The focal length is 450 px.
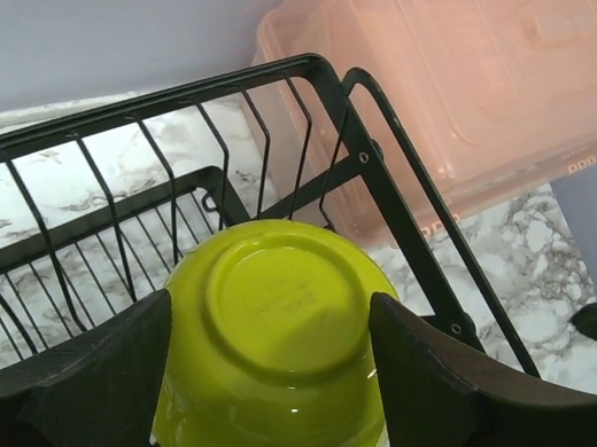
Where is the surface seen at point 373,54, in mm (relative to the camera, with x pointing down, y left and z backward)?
(-111, -49, -301)

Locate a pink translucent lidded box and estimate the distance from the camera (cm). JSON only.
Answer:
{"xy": [471, 68], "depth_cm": 32.0}

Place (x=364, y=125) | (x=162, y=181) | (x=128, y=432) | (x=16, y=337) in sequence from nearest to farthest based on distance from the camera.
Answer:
1. (x=128, y=432)
2. (x=364, y=125)
3. (x=16, y=337)
4. (x=162, y=181)

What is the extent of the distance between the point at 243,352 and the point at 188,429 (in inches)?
1.27

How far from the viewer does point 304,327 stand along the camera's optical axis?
146mm

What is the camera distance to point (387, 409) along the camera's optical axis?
0.399ft

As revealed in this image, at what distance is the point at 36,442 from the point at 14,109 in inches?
15.75

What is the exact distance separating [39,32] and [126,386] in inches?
12.47

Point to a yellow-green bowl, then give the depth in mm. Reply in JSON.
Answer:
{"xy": [270, 366], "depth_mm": 134}

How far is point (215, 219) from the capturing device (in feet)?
1.422

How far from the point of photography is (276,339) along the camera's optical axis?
14.1cm

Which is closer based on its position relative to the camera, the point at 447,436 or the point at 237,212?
the point at 447,436

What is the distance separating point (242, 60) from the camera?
475 millimetres

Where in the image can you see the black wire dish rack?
(379, 182)

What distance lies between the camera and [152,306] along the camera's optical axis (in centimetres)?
12.8

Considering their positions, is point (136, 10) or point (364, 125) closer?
point (364, 125)

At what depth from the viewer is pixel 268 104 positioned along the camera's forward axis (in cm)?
45.3

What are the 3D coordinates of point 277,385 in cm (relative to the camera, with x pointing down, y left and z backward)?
(5.0, 0.7, -13.5)

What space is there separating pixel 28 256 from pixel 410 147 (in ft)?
1.029

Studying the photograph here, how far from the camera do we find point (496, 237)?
59.2 cm
